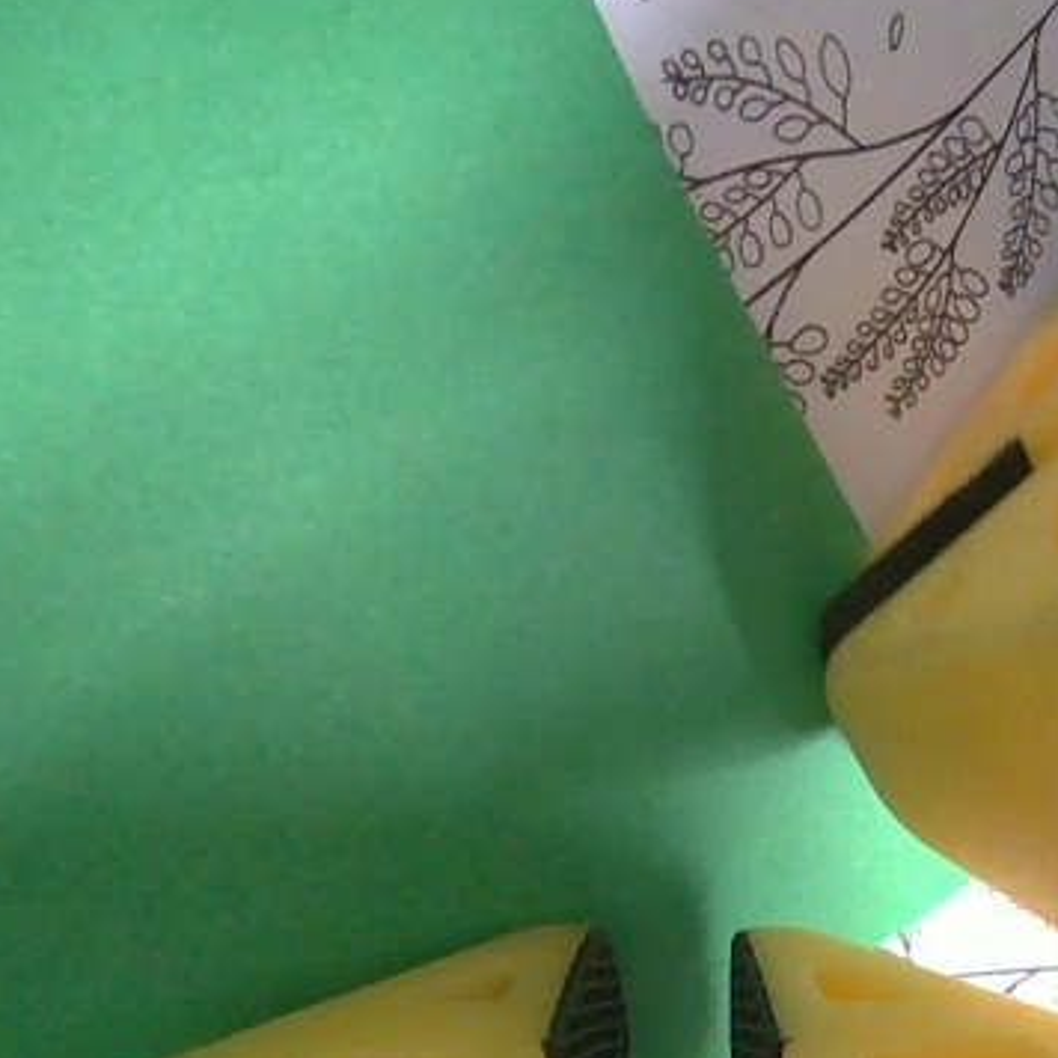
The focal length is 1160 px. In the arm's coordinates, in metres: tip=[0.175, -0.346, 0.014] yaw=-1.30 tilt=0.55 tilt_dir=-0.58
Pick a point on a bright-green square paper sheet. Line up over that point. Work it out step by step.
Bright-green square paper sheet: pixel (268, 530)
Where the gripper would land: (661, 971)
Gap right in the image ≈ -0.029 m
Gap up in the image ≈ 0.038 m
Image right, in the arm's axes = (cos(yaw), sin(yaw)) = (cos(-1.30), sin(-1.30)) = (0.267, -0.964)
Image up, in the arm's axes = (-sin(yaw), cos(yaw)) = (0.964, 0.267)
Move = gap right * image right + gap up * image up = -0.029 * (0.267, -0.964) + 0.038 * (0.964, 0.267) = (0.029, 0.038) m
Target = tip + move = (0.175, -0.346) + (0.029, 0.038) = (0.204, -0.308) m
Length of the move = sqrt(0.029^2 + 0.038^2) = 0.048 m
Already lined up (within 0.02 m)? 0.048 >= 0.02, so no
